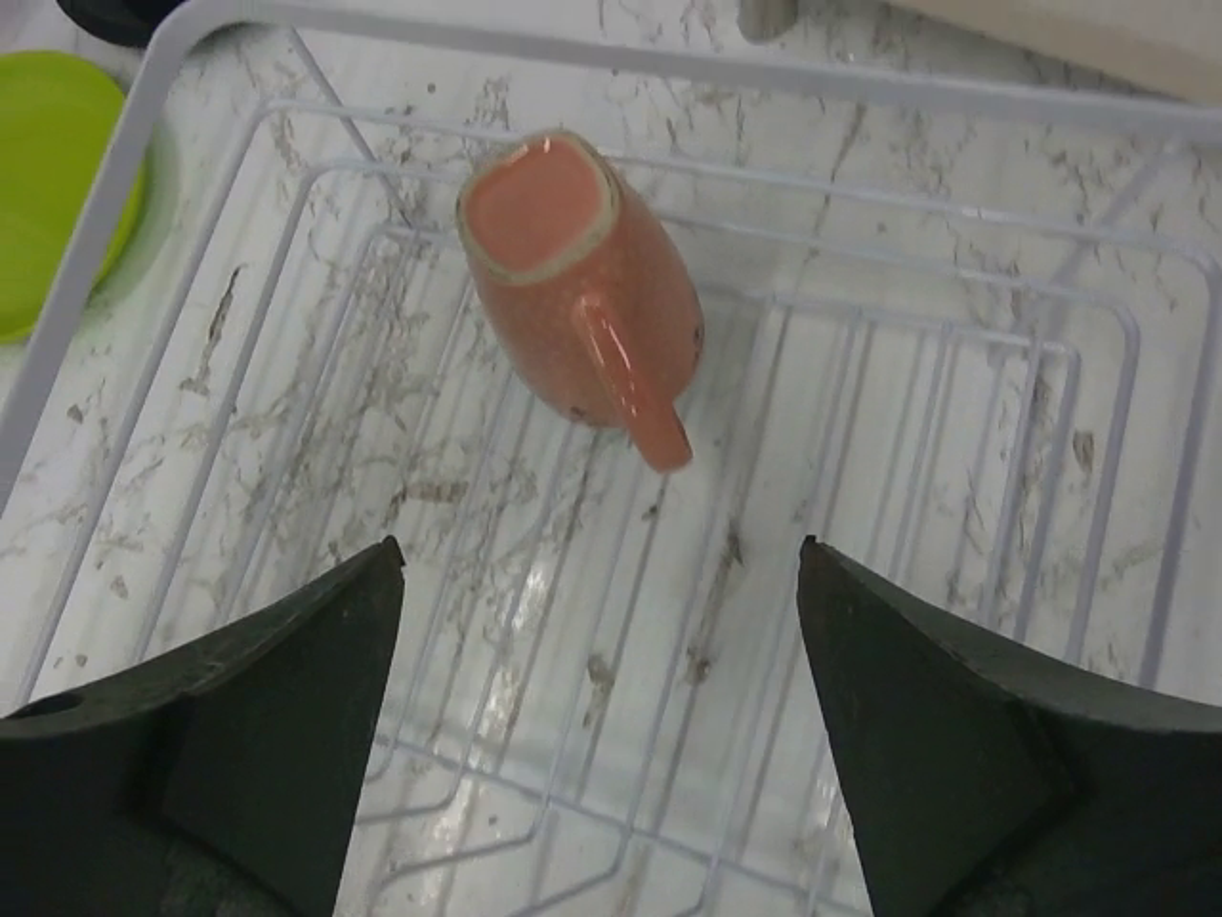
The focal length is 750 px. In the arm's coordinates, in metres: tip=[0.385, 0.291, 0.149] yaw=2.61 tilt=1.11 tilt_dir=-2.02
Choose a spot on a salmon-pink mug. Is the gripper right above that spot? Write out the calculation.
Salmon-pink mug: pixel (583, 285)
Where the gripper would land: (664, 601)
Gap right in the picture: about -0.008 m
Gap up in the picture: about 0.075 m
Picture right, in the arm's axes = (cos(yaw), sin(yaw)) = (cos(2.61), sin(2.61)) = (-0.862, 0.507)
Picture up, in the arm's axes = (-sin(yaw), cos(yaw)) = (-0.507, -0.862)
Move = gap right * picture right + gap up * picture up = -0.008 * (-0.862, 0.507) + 0.075 * (-0.507, -0.862) = (-0.031, -0.069) m
Target = tip + move = (0.385, 0.291) + (-0.031, -0.069) = (0.354, 0.222) m
Length of the move = sqrt((-0.031)^2 + (-0.069)^2) = 0.076 m
Lined up (within 0.02 m)? 0.076 >= 0.02, so no
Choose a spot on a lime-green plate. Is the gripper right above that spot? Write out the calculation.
Lime-green plate: pixel (62, 106)
Where the gripper would land: (664, 601)
Gap right in the picture: about -0.281 m
Gap up in the picture: about 0.239 m
Picture right, in the arm's axes = (cos(yaw), sin(yaw)) = (cos(2.61), sin(2.61)) = (-0.862, 0.507)
Picture up, in the arm's axes = (-sin(yaw), cos(yaw)) = (-0.507, -0.862)
Move = gap right * picture right + gap up * picture up = -0.281 * (-0.862, 0.507) + 0.239 * (-0.507, -0.862) = (0.121, -0.348) m
Target = tip + move = (0.385, 0.291) + (0.121, -0.348) = (0.506, -0.057) m
Length of the move = sqrt(0.121^2 + (-0.348)^2) = 0.368 m
Lined up (within 0.02 m)? 0.368 >= 0.02, so no
